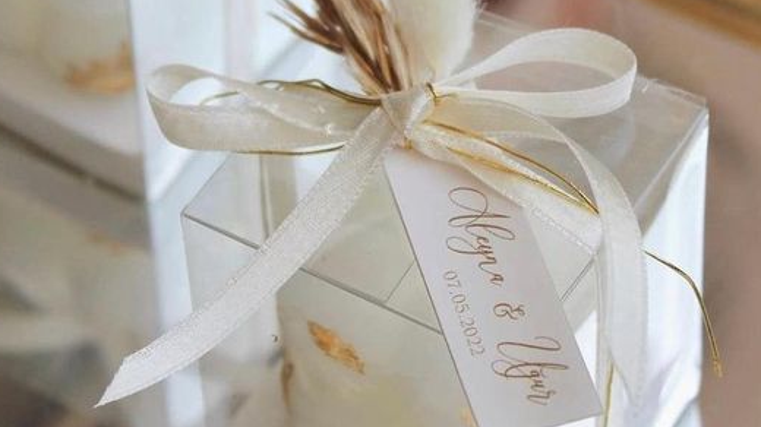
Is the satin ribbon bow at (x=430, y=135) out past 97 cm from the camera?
No
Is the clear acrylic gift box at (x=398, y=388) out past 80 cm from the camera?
No
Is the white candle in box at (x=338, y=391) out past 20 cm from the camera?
Yes
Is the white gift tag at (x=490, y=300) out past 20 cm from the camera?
Yes
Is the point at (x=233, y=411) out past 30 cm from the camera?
Yes
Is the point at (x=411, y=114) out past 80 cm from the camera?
No
